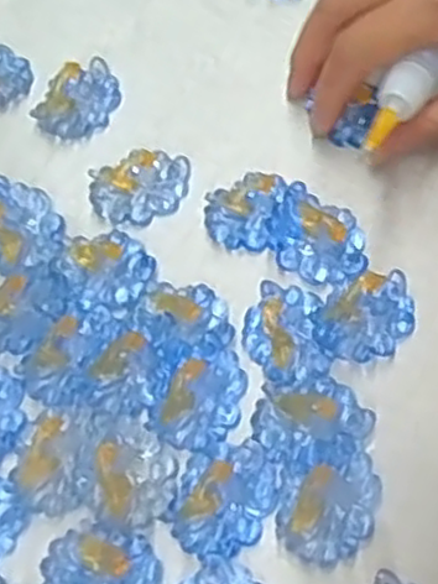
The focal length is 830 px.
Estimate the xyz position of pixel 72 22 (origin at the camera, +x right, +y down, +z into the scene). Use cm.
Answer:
(-6.3, -11.7, 36.7)

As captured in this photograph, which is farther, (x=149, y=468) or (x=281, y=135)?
(x=281, y=135)

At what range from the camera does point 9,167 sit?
34.1cm

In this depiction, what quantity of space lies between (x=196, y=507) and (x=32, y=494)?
0.053m

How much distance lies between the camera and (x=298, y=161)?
0.319m

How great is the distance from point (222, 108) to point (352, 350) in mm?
121

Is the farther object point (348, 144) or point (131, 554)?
point (348, 144)

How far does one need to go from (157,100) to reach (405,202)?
0.112m

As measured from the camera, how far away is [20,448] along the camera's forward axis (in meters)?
0.288

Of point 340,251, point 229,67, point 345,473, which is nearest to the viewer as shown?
point 345,473

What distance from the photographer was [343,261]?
29.7 cm

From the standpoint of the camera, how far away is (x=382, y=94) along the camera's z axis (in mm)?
276

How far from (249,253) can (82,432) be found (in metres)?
0.086

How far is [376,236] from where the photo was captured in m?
0.302

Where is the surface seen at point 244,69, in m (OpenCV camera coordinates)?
(0.011, -0.093, 0.346)

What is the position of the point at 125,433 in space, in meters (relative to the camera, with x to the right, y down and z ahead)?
(-0.030, 0.046, 0.281)

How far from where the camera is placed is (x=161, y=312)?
11.48 inches

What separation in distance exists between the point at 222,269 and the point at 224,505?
86mm

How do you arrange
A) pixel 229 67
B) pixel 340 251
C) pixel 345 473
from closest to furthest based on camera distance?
pixel 345 473, pixel 340 251, pixel 229 67

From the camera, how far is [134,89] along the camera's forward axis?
0.349 meters

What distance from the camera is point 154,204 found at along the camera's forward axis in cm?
32.3

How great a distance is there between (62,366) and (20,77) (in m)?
0.137

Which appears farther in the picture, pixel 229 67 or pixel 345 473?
pixel 229 67
